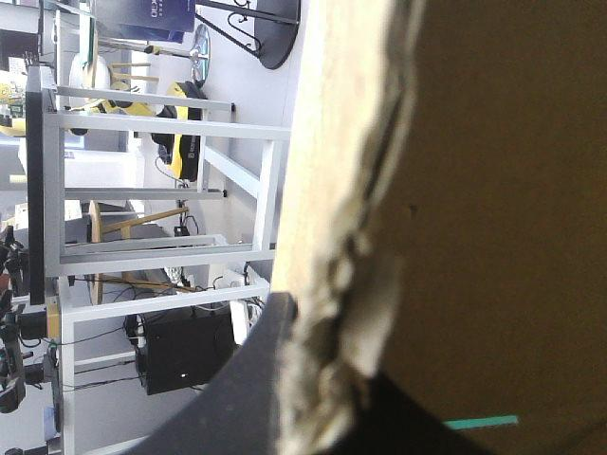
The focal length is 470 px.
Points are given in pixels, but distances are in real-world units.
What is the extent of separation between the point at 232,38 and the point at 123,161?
260.3 cm

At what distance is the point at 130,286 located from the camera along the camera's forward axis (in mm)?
3114

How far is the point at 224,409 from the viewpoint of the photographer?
0.225ft

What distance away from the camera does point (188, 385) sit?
87.32 inches

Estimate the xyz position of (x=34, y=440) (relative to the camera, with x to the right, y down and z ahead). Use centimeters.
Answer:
(-129.4, 115.6, 231.0)

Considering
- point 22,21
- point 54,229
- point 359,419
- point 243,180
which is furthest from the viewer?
point 22,21

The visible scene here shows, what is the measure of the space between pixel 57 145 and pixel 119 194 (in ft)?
4.526

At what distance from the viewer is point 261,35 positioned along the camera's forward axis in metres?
2.653

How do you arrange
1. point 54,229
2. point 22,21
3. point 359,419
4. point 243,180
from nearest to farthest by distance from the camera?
point 359,419
point 54,229
point 243,180
point 22,21

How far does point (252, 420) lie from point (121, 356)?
2585mm

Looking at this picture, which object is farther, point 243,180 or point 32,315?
point 243,180

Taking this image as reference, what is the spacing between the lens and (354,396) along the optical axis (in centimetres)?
7.3

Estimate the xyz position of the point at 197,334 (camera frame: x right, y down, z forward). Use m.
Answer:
(-0.484, 0.619, 2.235)

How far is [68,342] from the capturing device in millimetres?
1845

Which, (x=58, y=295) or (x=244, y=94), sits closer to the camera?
(x=58, y=295)

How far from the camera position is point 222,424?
6.5 cm

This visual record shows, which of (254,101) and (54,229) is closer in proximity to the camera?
(54,229)

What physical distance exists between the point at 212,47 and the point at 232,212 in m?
1.233

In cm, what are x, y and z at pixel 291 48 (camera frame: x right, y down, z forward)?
(-4.2, -78.9, 238.6)

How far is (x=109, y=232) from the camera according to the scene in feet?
10.662

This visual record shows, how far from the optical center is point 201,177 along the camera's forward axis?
317.2cm

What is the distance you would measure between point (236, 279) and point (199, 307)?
271mm

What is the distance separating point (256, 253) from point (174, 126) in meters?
0.734
